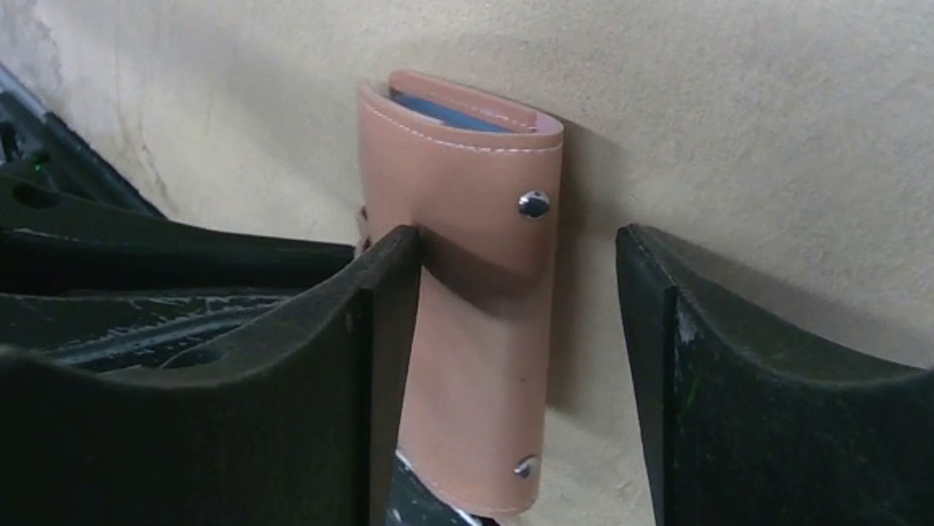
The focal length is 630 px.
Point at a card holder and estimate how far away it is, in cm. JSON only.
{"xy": [479, 190], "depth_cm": 14.2}
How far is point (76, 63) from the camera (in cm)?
34.7
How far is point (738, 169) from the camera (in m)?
0.129
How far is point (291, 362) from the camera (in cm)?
7.2
